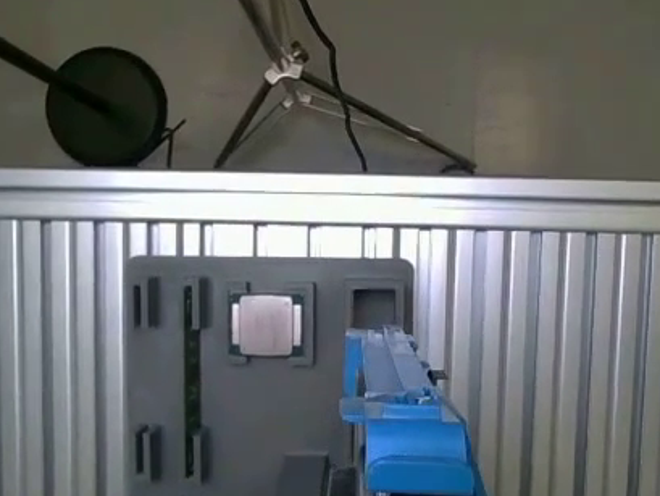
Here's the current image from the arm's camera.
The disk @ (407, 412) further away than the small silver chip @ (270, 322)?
No
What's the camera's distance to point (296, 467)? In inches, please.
16.8
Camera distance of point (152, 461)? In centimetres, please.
44.1
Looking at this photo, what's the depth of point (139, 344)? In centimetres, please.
45.8
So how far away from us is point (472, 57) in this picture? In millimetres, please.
1256
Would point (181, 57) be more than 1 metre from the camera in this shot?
Yes
